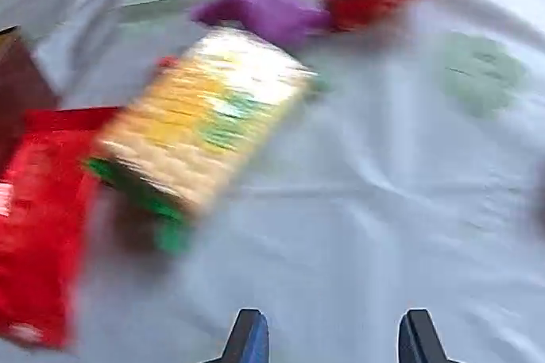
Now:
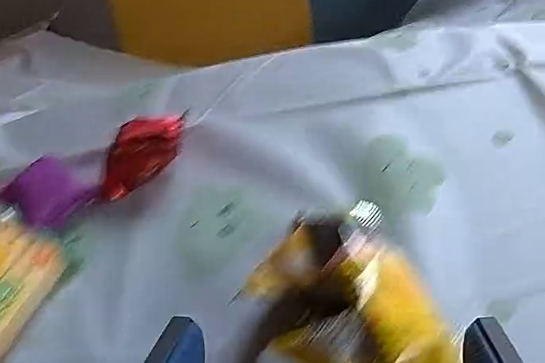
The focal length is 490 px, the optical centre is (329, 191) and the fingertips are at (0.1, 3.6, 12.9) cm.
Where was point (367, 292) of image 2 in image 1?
out of view
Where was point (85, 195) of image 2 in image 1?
[314, 22]
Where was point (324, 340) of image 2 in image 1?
out of view
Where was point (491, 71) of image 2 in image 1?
out of view
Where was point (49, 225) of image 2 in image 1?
[281, 47]
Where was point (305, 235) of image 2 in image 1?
out of view
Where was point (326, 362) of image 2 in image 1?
out of view
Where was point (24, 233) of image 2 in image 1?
[254, 50]
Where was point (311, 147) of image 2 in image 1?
out of view
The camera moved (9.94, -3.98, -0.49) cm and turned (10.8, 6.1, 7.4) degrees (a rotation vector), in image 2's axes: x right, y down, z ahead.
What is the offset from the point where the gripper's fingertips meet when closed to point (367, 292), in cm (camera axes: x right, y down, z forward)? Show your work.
Same point in image 1: out of view, so can't triangulate
Depth ~ 15.1 cm
Right of the camera = (x - centre x) * depth / focal length = (367 - 329) * 15.1 / 490 = 1.2 cm
Down from the camera = (y - centre y) * depth / focal length = (292 - 191) * 15.1 / 490 = 3.1 cm
Offset = (right, down, depth) - fingertips = (1.2, 3.1, 15.1) - (0.1, 3.6, 12.9) = (1.1, -0.5, 2.2) cm
Would the fingertips close on that exact spot? no
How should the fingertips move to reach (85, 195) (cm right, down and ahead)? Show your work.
Same point in image 1: (314, 22)
Lens distortion: too large to triangulate
Depth ~ 26.1 cm
Right of the camera ~ -14.3 cm
Down from the camera ~ 0.2 cm
Offset = (right, down, depth) - fingertips = (-14.3, 0.2, 26.1) - (0.1, 3.6, 12.9) = (-14.4, -3.4, 13.2) cm
Would the fingertips close on that exact spot? no
